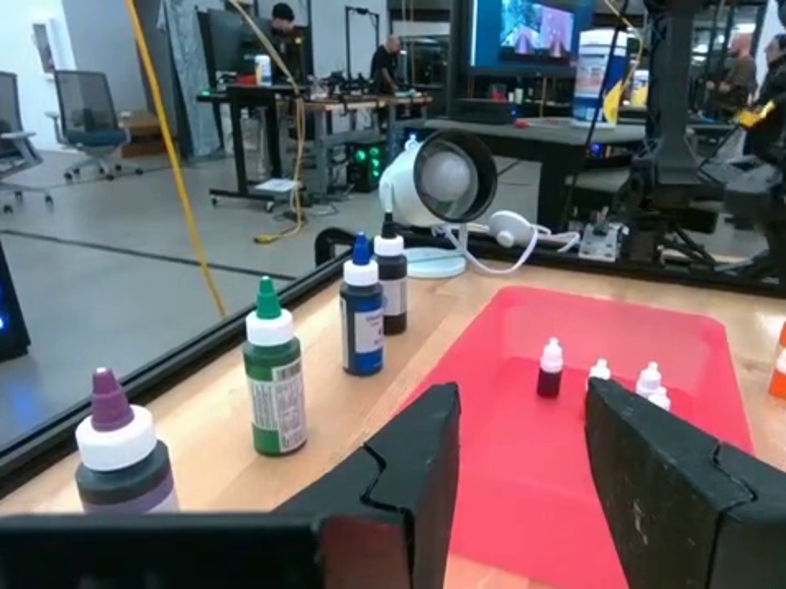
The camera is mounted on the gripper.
Along the tool axis, the green-capped bottle sits beyond the tool tip by 19.4 centimetres.
Pointing the fingers straight at the red tray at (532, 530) calls for a shift of 2.1 centimetres right and 14.1 centimetres down.
In the left-right direction, the green-capped bottle is displaced from the claw by 12.9 centimetres left.
